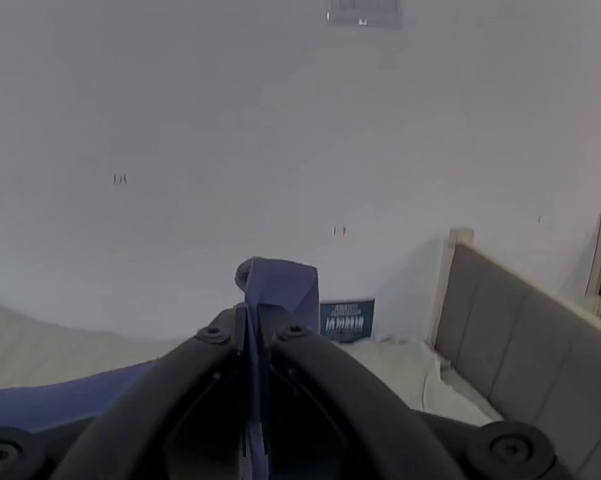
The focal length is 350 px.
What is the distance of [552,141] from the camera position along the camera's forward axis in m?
1.002

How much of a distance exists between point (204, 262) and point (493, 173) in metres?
0.909

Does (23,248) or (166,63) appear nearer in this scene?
(166,63)

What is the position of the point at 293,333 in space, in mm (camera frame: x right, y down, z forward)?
(-2, 25, 94)

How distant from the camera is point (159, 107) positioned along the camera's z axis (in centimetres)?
82.4

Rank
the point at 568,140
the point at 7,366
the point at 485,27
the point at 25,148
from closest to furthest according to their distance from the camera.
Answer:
the point at 7,366
the point at 25,148
the point at 485,27
the point at 568,140

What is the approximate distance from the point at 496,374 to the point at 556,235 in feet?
2.366

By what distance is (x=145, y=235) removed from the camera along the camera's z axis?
921mm

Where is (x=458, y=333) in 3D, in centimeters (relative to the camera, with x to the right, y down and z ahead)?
(41.3, 26.0, 86.9)

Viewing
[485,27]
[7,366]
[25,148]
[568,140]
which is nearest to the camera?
[7,366]

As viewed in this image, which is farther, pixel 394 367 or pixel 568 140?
pixel 568 140

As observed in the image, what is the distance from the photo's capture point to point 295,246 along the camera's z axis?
984mm

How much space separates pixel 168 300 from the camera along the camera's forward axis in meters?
0.983

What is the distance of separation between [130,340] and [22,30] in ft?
3.274

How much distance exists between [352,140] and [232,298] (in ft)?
1.820

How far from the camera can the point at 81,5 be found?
2.286 feet

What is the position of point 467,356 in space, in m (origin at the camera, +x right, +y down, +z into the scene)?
(0.414, 0.305, 0.814)

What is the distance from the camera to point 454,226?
1029mm

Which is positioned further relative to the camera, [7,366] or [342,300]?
[342,300]

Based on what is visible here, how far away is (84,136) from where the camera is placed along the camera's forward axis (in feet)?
2.682

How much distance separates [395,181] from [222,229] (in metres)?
0.497

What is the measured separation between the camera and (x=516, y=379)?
0.621 m

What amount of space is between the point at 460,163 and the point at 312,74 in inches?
19.98
